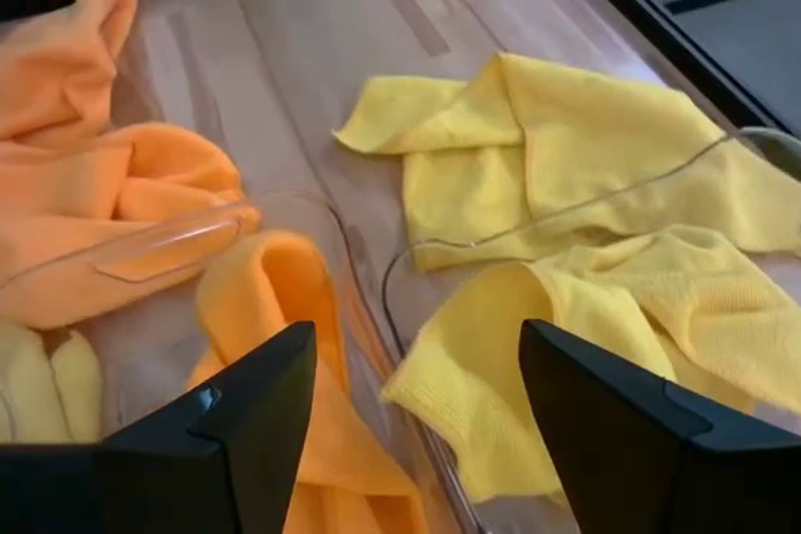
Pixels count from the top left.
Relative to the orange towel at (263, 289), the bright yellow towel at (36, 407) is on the left in the image.
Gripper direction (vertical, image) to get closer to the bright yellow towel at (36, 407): down.
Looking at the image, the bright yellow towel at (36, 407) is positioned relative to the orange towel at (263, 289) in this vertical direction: down.
